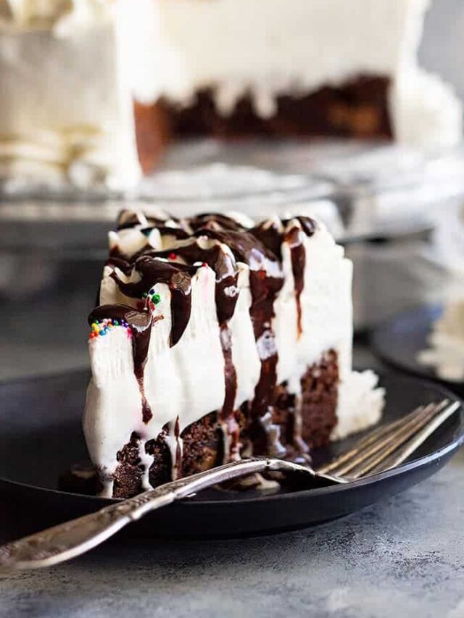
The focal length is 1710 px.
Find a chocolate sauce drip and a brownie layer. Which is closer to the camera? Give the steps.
Chocolate sauce drip: at (259, 316), depth ≈ 58.5 cm
Brownie layer: at (287, 122), depth ≈ 103.2 cm
Compare the depths: 58.5 < 103.2
Answer: chocolate sauce drip
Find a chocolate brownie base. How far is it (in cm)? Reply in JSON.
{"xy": [251, 439], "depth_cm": 59.2}
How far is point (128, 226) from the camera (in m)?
0.616
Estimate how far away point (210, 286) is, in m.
0.561
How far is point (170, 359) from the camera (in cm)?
55.4
